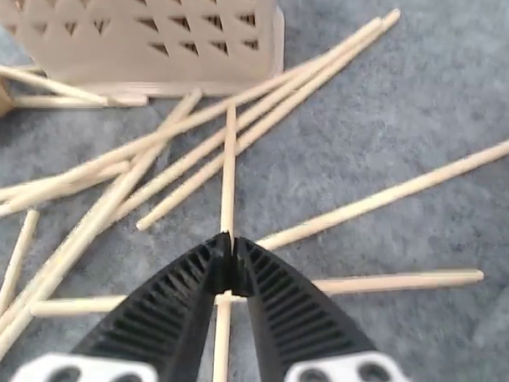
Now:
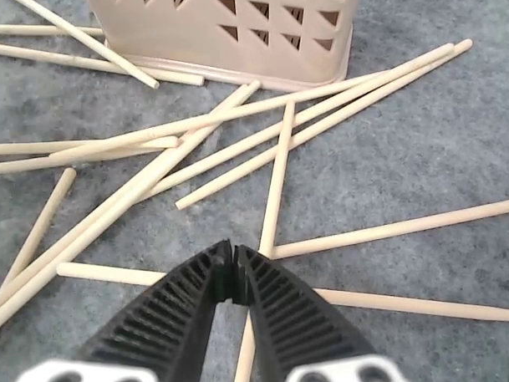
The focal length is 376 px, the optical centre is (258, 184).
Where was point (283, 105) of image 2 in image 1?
[225, 110]
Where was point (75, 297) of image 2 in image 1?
[57, 333]
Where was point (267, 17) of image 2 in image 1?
[188, 29]
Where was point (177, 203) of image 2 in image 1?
[138, 225]
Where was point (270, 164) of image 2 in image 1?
[221, 171]
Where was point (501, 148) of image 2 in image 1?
[439, 112]
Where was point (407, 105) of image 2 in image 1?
[345, 87]
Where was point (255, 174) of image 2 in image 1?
[209, 183]
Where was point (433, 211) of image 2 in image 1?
[381, 186]
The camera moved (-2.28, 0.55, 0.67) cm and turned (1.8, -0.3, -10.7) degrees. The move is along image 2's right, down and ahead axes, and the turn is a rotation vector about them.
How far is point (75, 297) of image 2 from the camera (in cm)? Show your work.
Match in image 1: (57, 333)
Lens distortion: small
With the camera's turn undone = (57, 333) rotated by (-1.8, 0.3, 10.7) degrees = (32, 306)
Disparity in x = 32 − 75 = -43 px
Pixels from centre = 32 − 258 = -226 px
Depth = (focal length × move right − pixels from centre × move ahead) / disparity = (376 × (-2.28) − (-226) × 0.67) / (-43) = (-857.28 − (-151.42)) / (-43) = -705.86 / (-43) = 16.4 cm
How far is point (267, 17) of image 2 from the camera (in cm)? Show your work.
Match in image 1: (188, 29)
Lens distortion: small
With the camera's turn undone = (188, 29) rotated by (-1.8, 0.3, 10.7) degrees = (219, 33)
Disparity in x = 219 − 267 = -48 px
Pixels from centre = 219 − 258 = -39 px
Depth = (focal length × move right − pixels from centre × move ahead) / disparity = (376 × (-2.28) − (-39) × 0.67) / (-48) = (-857.28 − (-26.13)) / (-48) = -831.15 / (-48) = 17.3 cm
